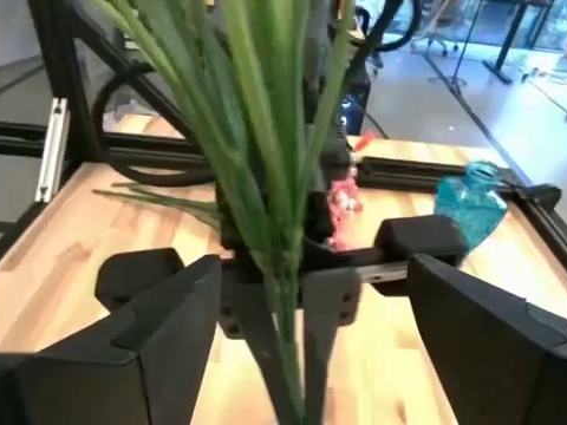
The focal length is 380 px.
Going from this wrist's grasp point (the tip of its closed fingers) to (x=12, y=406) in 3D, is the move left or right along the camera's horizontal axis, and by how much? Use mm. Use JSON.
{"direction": "left", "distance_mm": 36}

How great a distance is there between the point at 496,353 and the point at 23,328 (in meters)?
0.440

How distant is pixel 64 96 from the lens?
1.828 feet

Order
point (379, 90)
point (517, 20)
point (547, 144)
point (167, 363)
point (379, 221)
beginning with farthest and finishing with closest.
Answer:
point (517, 20) > point (379, 90) > point (547, 144) > point (379, 221) > point (167, 363)

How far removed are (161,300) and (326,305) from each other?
0.390 feet

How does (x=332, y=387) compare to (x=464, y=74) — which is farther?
(x=464, y=74)

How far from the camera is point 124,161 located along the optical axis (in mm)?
622

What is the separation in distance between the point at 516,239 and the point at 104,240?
581 millimetres

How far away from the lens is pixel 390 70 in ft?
12.458

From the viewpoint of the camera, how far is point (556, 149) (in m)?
2.766

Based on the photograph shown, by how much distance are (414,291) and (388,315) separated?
1.163 feet

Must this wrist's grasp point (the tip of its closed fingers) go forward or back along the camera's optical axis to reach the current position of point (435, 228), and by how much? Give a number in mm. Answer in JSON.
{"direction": "forward", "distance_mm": 82}

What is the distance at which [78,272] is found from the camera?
1.454ft

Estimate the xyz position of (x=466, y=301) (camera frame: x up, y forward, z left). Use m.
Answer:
(-0.019, 0.080, -0.038)

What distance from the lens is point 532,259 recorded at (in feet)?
1.748

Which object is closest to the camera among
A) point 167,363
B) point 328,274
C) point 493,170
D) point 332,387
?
point 167,363

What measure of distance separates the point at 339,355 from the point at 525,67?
15.969 ft

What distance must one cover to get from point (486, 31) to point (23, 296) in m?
4.763

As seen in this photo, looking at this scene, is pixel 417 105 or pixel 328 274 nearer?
pixel 328 274

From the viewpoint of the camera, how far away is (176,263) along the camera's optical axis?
0.192 meters

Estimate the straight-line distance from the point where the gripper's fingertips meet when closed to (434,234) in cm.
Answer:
10.2

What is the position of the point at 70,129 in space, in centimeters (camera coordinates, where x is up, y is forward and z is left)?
(12.8, 58.6, 32.7)

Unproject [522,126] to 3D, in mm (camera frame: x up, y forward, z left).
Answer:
(690, 3037, -1929)

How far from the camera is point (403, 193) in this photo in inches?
25.02

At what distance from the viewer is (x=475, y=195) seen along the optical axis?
0.472 meters

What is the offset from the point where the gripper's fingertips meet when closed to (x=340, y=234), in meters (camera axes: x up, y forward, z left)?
(-0.012, 0.417, -0.067)

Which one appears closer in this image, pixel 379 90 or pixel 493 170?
pixel 493 170
